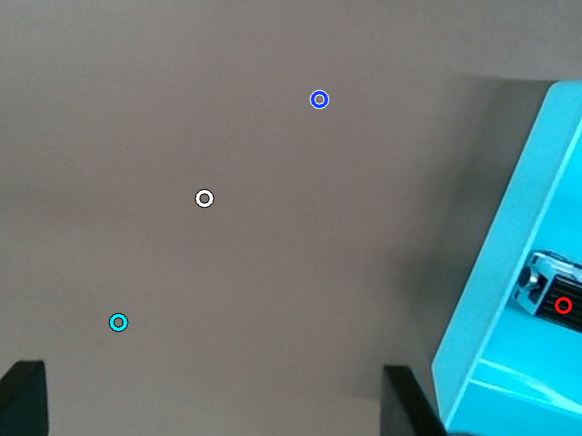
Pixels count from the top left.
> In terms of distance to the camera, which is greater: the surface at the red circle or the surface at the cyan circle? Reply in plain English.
Comparing the surface at the cyan circle and the surface at the red circle, the more distant object is the surface at the cyan circle.
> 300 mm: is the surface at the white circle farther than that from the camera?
yep
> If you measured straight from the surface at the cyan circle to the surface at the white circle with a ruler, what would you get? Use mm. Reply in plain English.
The vector from the surface at the cyan circle to the surface at the white circle has a length of 163 mm.
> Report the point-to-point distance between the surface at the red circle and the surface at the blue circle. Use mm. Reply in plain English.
The surface at the blue circle lies at a distance from the surface at the red circle of about 272 mm.
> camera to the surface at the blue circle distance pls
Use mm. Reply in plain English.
The distance between the camera and the surface at the blue circle comes out to 515 mm.
